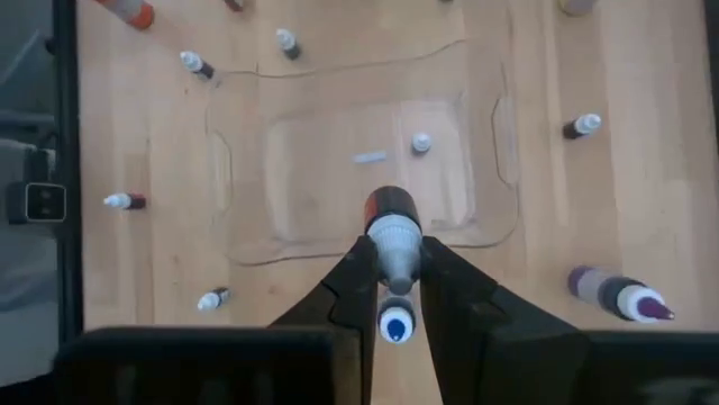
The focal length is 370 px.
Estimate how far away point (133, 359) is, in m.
0.036
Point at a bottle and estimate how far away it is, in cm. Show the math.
Position in the image: (608, 290)
Edge pixels: (614, 314), (628, 278)
Size in pixels = sqrt((628 - 614)^2 + (314 - 278)^2) = 39 px
Real size: about 3.4 cm
Distance = focal length * real size / size in pixels = 370 * 3.4 / 39 = 32.3 cm
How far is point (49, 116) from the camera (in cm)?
44.0
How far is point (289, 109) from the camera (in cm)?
41.7
